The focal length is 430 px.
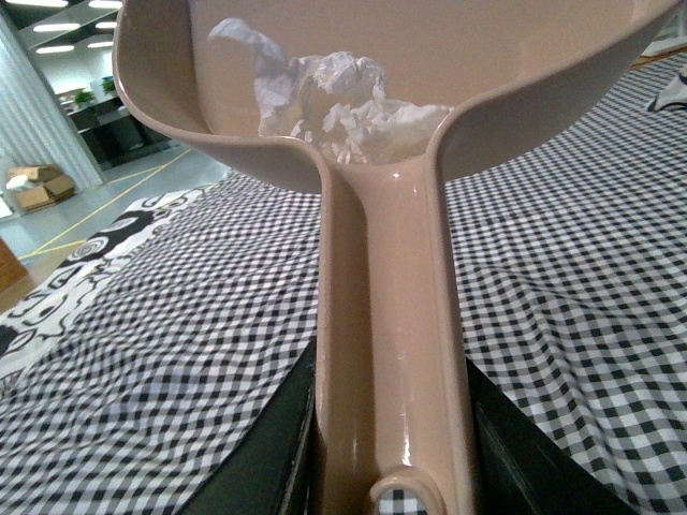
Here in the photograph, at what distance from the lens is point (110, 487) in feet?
0.227

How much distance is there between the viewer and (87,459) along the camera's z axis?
63 mm

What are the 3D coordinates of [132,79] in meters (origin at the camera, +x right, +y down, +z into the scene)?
(-0.084, -0.073, 0.170)

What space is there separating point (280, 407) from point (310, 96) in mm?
142

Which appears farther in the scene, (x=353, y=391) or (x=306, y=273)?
(x=306, y=273)

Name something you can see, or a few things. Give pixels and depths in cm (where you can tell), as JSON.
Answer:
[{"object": "trash", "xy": [338, 103]}, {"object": "beige dustpan", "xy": [392, 322], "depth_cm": 9.6}]

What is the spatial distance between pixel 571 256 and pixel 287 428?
625mm

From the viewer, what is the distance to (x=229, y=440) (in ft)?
1.342

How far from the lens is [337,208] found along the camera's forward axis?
99mm

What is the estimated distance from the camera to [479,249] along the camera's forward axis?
68.8 centimetres

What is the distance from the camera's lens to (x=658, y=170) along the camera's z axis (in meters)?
0.738

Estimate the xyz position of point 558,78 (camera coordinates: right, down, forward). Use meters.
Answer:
(0.049, -0.042, 0.097)

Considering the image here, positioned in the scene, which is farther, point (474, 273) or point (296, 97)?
point (474, 273)

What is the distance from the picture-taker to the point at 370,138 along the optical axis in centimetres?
16.2

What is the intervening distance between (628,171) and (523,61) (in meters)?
0.751

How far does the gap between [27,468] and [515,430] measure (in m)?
0.074

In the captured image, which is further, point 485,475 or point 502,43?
point 502,43

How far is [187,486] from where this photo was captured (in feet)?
1.223
